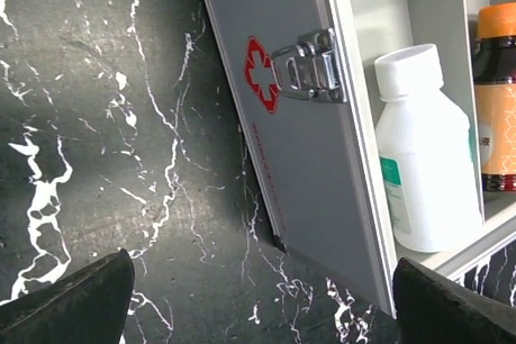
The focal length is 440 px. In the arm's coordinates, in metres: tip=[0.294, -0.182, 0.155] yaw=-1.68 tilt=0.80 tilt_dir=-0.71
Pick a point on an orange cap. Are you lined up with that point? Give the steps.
Orange cap: pixel (514, 18)
Spot straight below the gripper: (148, 193)
Offset right in the picture ≈ 0.163 m
Offset up in the picture ≈ 0.096 m
Picture right, in the arm's axes = (cos(yaw), sin(yaw)) = (cos(-1.68), sin(-1.68)) = (-0.109, -0.994)
Picture up, in the arm's axes = (-sin(yaw), cos(yaw)) = (0.994, -0.109)
Move = offset right × picture right + offset up × picture up = 0.163 × (-0.109, -0.994) + 0.096 × (0.994, -0.109) = (0.078, -0.172) m
Goal = tip + move = (0.294, -0.182) + (0.078, -0.172) = (0.372, -0.354) m
Length of the move = √(0.078² + (-0.172)²) = 0.189 m
Lined up (within 0.02 m)? 0.189 ≥ 0.02, so no
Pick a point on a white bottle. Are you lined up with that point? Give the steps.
White bottle: pixel (422, 130)
Spot straight below the gripper: (148, 193)
Offset right in the picture ≈ 0.097 m
Offset up in the picture ≈ 0.041 m
Picture right, in the arm's axes = (cos(yaw), sin(yaw)) = (cos(-1.68), sin(-1.68)) = (-0.109, -0.994)
Picture up, in the arm's axes = (-sin(yaw), cos(yaw)) = (0.994, -0.109)
Move = offset right × picture right + offset up × picture up = 0.097 × (-0.109, -0.994) + 0.041 × (0.994, -0.109) = (0.030, -0.101) m
Goal = tip + move = (0.294, -0.182) + (0.030, -0.101) = (0.324, -0.283) m
Length of the move = √(0.030² + (-0.101)²) = 0.105 m
Lined up (within 0.02 m)? 0.105 ≥ 0.02, so no
